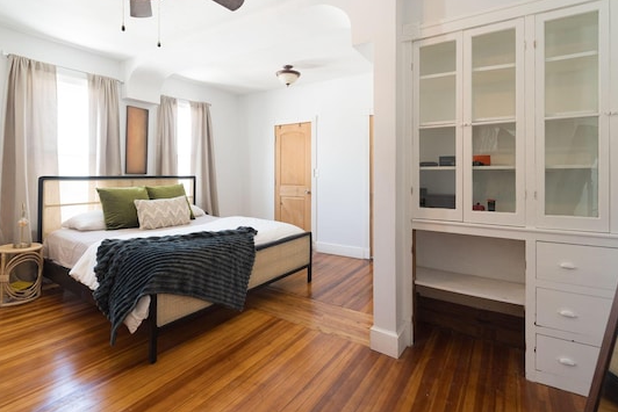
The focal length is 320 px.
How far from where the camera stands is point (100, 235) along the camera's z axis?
2.92m

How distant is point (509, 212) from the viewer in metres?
2.05

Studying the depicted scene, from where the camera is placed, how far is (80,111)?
3.52 m

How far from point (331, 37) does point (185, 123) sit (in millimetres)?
2650

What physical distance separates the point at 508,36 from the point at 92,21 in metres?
3.43

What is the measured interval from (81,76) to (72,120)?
0.54 meters

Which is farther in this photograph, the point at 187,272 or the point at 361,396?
the point at 187,272

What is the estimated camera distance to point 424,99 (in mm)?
2285

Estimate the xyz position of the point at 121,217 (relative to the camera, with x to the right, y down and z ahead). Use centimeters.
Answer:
(-196, 12, 320)

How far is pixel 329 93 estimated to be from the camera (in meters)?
4.82

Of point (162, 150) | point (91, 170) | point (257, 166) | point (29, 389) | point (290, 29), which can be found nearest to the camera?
point (29, 389)

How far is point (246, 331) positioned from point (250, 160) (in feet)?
12.6

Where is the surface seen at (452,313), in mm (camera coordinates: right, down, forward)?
(1079, 820, 2557)

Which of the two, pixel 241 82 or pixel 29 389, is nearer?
pixel 29 389

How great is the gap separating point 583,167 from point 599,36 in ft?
2.26

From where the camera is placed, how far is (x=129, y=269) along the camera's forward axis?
2.04m

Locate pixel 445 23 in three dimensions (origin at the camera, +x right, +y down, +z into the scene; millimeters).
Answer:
(872, -1179, 2117)

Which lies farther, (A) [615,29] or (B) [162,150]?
(B) [162,150]

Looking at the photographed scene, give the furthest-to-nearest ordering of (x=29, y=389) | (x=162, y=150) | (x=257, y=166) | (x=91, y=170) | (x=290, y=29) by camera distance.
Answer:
1. (x=257, y=166)
2. (x=162, y=150)
3. (x=91, y=170)
4. (x=290, y=29)
5. (x=29, y=389)

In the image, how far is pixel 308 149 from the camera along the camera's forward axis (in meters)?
5.09

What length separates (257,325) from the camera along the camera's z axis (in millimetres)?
2579

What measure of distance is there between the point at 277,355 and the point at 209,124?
388cm

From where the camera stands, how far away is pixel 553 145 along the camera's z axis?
1972mm
